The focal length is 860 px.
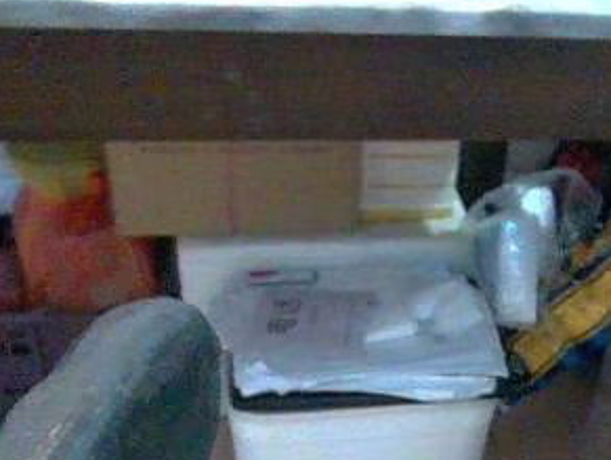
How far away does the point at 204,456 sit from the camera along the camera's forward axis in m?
0.099

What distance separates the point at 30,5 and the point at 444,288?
24.50 inches

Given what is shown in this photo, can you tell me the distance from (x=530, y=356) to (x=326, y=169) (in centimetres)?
35.5

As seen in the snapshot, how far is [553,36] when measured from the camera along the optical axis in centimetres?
52.8

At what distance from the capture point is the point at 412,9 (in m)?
0.486

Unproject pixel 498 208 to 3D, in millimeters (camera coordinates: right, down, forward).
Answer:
(255, -28, 1105)

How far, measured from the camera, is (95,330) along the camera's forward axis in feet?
0.296

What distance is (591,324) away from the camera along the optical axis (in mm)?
993

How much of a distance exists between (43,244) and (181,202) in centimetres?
18.6

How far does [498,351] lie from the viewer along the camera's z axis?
935 mm

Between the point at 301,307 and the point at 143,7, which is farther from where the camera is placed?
the point at 301,307

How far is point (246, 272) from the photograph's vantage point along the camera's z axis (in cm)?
106.7

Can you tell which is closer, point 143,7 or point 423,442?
point 143,7

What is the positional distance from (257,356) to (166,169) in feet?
0.841

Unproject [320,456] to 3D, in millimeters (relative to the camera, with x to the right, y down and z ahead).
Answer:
(18, 257, 961)

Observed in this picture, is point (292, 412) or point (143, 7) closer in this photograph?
point (143, 7)

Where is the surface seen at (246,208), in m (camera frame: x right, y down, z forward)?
(-0.067, -0.024, 1.072)

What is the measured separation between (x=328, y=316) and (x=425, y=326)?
0.364 feet

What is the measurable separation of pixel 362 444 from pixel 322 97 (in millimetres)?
524

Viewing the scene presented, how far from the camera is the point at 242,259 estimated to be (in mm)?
1069

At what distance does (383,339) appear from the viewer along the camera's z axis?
3.087 feet
